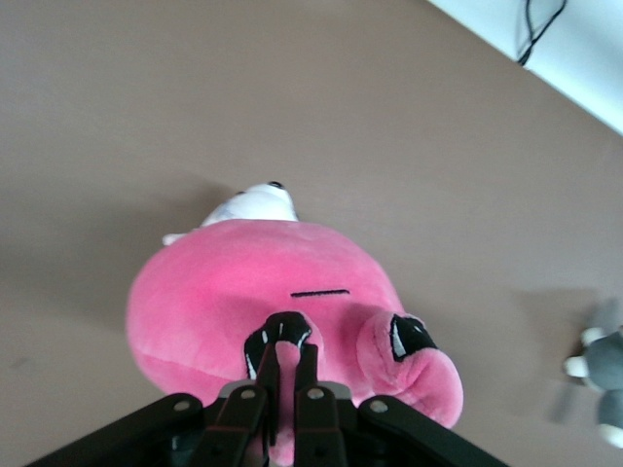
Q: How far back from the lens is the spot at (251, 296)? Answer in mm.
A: approx. 189 mm
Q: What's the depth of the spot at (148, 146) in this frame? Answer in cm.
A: approx. 47.5 cm
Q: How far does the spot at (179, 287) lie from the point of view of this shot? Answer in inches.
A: approx. 7.4 in
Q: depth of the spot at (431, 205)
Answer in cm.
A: approx. 61.5 cm
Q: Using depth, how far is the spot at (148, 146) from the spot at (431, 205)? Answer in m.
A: approx. 0.430 m
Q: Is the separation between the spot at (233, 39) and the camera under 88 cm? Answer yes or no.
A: yes
